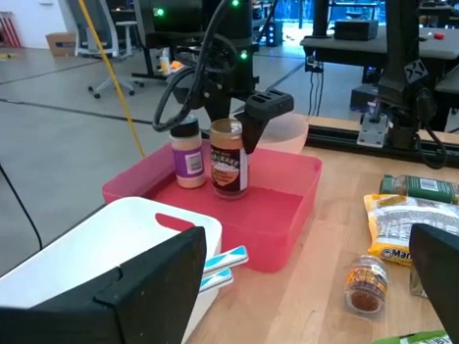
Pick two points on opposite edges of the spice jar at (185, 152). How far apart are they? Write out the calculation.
Real span ≈ 4.2 cm
Endpoints: (173, 154), (201, 150)
Apparent span = sqrt((201 - 173)^2 + (154 - 150)^2) = 28 px
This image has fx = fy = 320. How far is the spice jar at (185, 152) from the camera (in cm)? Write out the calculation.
Depth = focal length * real span / apparent span = 320 * 4.2 / 28 = 48.0 cm
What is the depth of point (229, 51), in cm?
36.9
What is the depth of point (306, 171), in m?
0.483
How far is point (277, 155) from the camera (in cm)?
49.1
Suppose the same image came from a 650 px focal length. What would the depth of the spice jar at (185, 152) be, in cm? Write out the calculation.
Depth = focal length * real span / apparent span = 650 * 4.2 / 28 = 97.5 cm
